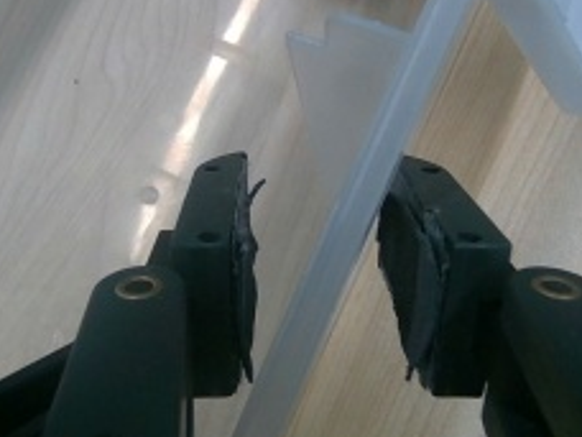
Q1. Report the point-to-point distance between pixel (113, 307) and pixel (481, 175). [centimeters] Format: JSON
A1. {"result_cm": 13.0}

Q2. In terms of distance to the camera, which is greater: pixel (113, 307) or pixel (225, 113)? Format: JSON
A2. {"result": "pixel (225, 113)"}

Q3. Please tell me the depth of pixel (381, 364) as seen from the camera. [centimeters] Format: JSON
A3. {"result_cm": 15.8}

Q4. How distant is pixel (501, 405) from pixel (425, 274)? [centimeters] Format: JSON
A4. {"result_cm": 2.1}

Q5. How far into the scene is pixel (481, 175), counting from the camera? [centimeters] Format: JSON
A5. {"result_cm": 16.9}

